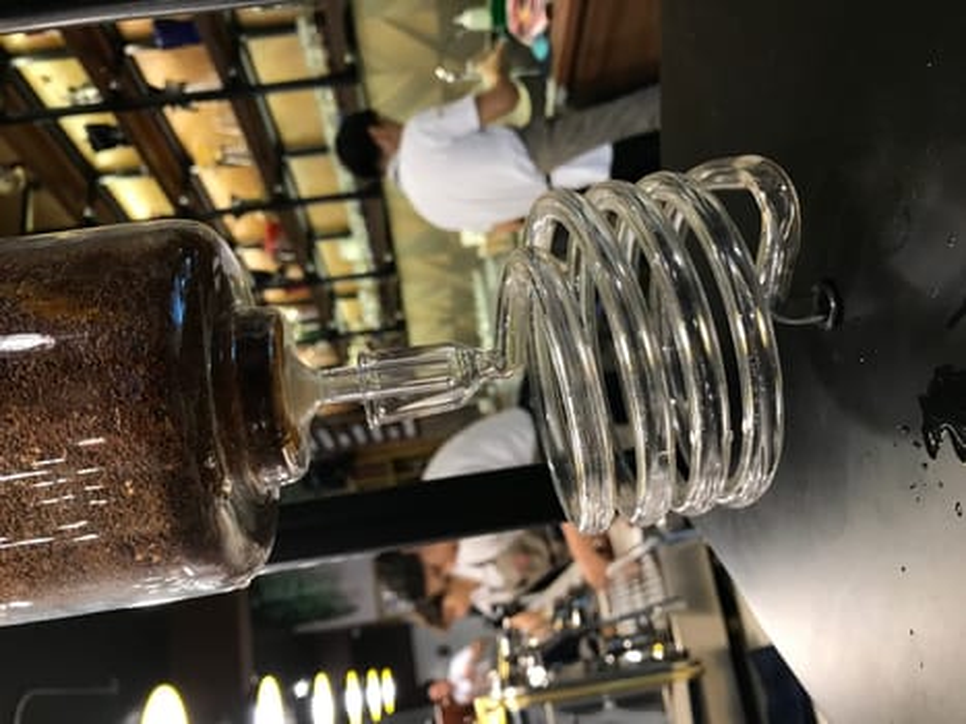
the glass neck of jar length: 8 cm
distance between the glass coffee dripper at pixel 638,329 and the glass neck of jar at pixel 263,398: 18 cm
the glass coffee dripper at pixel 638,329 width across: 16 cm
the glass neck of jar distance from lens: 69 cm
